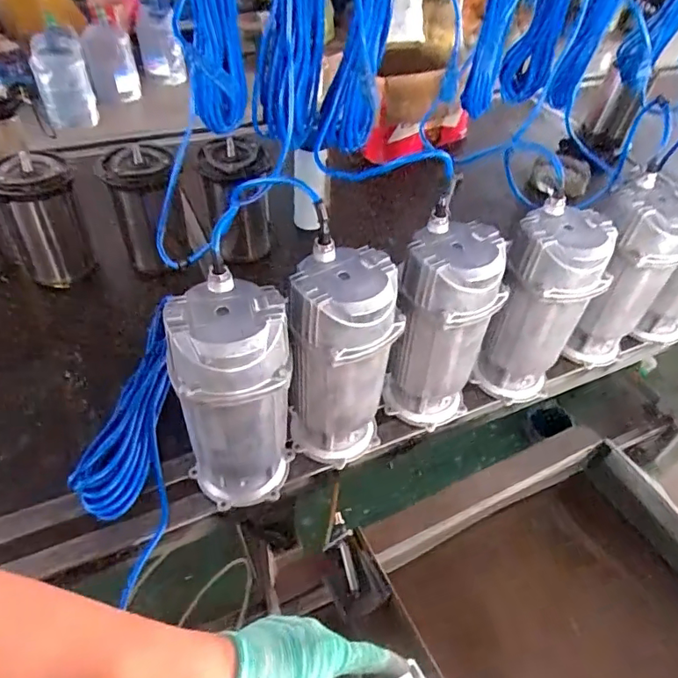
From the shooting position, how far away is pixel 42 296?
1.030 meters

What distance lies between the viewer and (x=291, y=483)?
2.461 ft

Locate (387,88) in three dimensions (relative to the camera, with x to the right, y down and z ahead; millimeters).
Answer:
(117, -600, 1273)

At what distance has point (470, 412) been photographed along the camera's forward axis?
0.848 meters

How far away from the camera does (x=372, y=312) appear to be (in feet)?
1.886

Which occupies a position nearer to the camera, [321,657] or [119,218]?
[321,657]

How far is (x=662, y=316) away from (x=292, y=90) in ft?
2.432

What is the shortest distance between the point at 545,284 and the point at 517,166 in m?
0.739

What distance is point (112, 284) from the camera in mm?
1036

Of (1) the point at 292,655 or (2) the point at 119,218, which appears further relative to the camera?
(2) the point at 119,218

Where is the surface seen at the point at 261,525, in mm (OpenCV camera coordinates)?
(-119, 287, 812)

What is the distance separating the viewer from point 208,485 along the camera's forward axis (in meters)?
0.713

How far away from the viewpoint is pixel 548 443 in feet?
2.608

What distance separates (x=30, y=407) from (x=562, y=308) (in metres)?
0.896

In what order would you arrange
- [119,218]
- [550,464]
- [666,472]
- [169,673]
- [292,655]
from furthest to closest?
[666,472]
[119,218]
[550,464]
[292,655]
[169,673]

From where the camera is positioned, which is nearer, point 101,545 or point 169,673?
point 169,673

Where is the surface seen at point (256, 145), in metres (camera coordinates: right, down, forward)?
(-0.149, -0.348, 0.957)

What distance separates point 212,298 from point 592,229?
49.6 cm

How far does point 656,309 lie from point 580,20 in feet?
1.674

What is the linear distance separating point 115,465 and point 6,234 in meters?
0.508

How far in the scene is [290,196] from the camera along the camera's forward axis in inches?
44.51

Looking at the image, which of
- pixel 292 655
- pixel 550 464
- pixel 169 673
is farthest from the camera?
pixel 550 464

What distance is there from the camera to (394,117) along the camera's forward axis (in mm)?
1332
